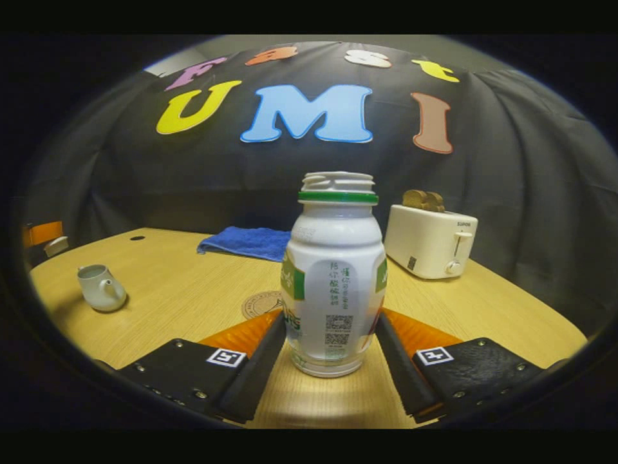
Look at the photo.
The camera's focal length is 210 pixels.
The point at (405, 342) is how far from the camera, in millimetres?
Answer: Approximately 82 mm.
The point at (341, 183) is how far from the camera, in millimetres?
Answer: Approximately 85 mm.
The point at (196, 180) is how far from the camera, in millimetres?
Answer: Approximately 562 mm.
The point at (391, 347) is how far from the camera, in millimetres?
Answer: Approximately 86 mm.
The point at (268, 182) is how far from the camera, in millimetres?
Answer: Approximately 542 mm.
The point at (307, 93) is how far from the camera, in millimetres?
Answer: Approximately 471 mm.
